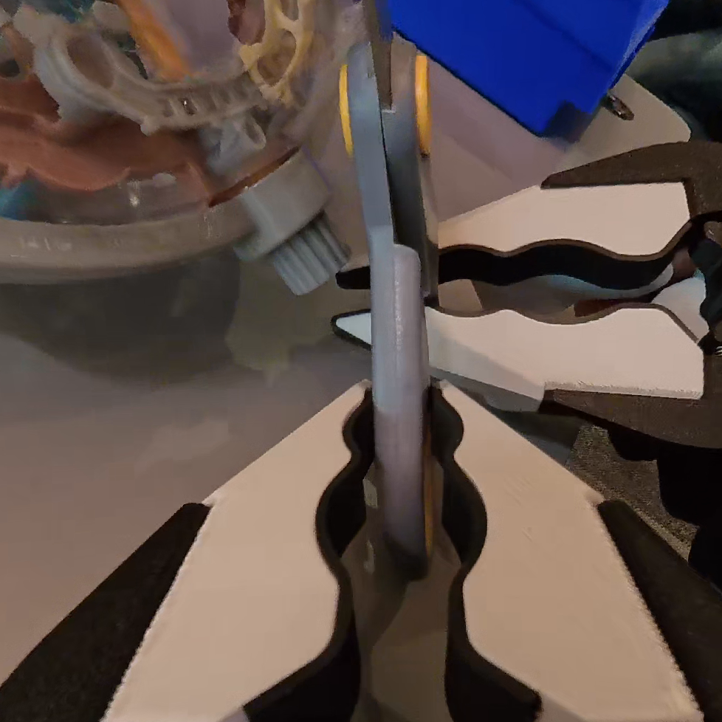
Q1. I'm trying to figure out how much farther back the spot at pixel (102, 396) is than the spot at pixel (110, 628). Any idea, in centimetres?
A1. 9

Q2. So how much further back is the spot at pixel (681, 432) than the spot at pixel (593, 528), then, in centimetres?
A2. 6

Q3. In this picture, how far from the camera is the spot at pixel (259, 38), in centimetres?
A3. 13

Q4. Looking at this photo, what's the depth of the spot at pixel (663, 604), in centimetres?
A4. 7

